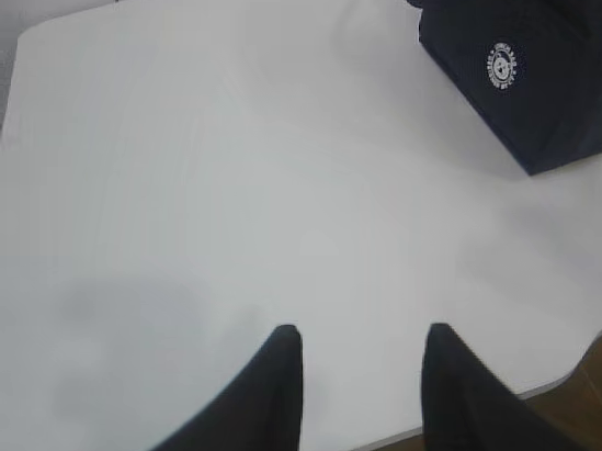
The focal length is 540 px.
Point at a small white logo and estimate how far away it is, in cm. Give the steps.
Pixel: (500, 59)
Opposite edges: (502, 43), (502, 89)
Size in pixels = 89 − 43 = 46 px
Real size ≈ 3.5 cm
Depth = focal length × real size ÷ size in pixels = 540 × 3.5 ÷ 46 = 41.1 cm
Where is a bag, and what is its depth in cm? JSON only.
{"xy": [561, 59], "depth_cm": 36.2}
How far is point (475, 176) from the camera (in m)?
0.442
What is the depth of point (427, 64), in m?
0.530
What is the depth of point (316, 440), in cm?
33.5
